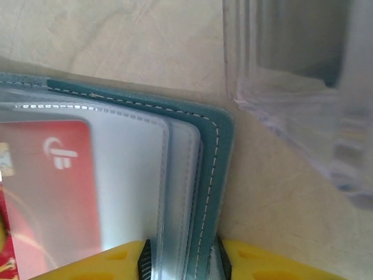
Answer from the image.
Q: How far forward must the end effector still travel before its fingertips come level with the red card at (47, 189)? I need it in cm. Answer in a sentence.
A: The approach-axis offset between the TCP and the red card at (47, 189) is 0.7 centimetres.
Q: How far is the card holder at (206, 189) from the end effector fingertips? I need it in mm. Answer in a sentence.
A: The card holder at (206, 189) sits 28 millimetres from the gripper's fingertips.
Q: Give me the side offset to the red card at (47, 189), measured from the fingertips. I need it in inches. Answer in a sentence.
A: The left-right offset of the red card at (47, 189) with respect to the end effector is 1.7 inches left.
